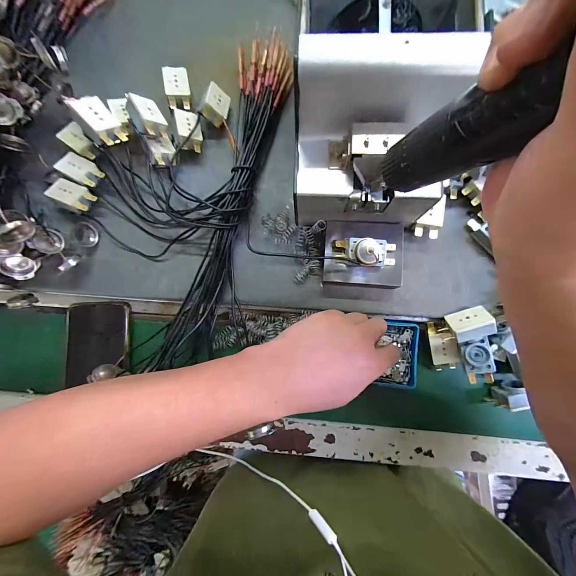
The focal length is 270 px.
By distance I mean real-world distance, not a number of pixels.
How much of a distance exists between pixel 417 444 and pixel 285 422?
153mm

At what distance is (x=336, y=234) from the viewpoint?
289 mm

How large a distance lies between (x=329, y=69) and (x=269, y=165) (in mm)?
160

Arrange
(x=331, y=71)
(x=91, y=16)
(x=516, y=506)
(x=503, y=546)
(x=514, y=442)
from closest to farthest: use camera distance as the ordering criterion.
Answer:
(x=331, y=71)
(x=503, y=546)
(x=514, y=442)
(x=91, y=16)
(x=516, y=506)

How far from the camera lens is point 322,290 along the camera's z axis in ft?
1.014

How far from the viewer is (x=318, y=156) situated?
0.248m

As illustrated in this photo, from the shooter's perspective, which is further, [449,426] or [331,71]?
[449,426]

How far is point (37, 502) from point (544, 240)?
28.2cm

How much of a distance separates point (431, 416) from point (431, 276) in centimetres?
16.2

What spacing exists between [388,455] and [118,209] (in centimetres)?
42.5

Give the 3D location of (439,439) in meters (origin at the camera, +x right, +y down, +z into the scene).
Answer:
(0.174, 0.173, 0.313)

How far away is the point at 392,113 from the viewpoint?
8.37 inches

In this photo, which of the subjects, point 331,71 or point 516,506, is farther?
point 516,506

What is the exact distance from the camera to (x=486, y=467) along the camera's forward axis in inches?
12.12

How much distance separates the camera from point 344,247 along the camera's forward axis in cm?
28.5

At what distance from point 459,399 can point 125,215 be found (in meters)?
0.448

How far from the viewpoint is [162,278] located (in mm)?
321

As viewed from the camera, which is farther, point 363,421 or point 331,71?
point 363,421

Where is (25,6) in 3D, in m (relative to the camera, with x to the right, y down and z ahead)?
(-0.324, -0.348, 0.337)

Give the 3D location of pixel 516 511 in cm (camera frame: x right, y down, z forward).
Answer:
(39.9, 39.0, 47.8)

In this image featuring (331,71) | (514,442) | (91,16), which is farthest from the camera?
(91,16)

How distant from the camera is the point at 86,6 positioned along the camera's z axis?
35.9 centimetres

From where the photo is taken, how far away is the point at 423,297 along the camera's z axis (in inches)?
11.82
